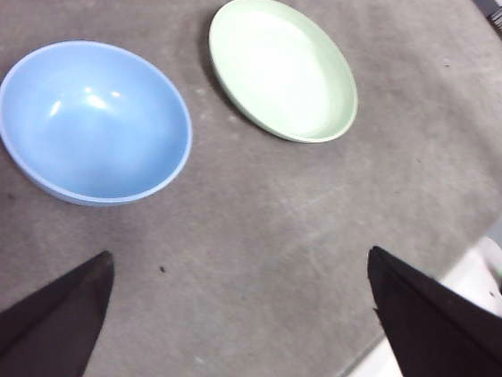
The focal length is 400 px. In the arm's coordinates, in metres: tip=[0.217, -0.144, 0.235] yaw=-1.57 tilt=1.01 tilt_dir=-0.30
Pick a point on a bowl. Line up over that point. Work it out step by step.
Bowl: at (94, 122)
Going straight down, the gripper lands at: (117, 358)
Error right in the image ≈ -0.053 m
Error up in the image ≈ 0.174 m
Image right, in the arm's axes = (cos(yaw), sin(yaw)) = (cos(-1.57), sin(-1.57)) = (0.001, -1.000)
Image up, in the arm's axes = (-sin(yaw), cos(yaw)) = (1.000, 0.001)
Move = error right × image right + error up × image up = -0.053 × (0.001, -1.000) + 0.174 × (1.000, 0.001) = (0.174, 0.053) m
Goal = tip + move = (0.217, -0.144) + (0.174, 0.053) = (0.391, -0.091) m
Length of the move = √(0.174² + 0.053²) = 0.182 m
Already lined up (within 0.02 m)? 0.182 ≥ 0.02, so no
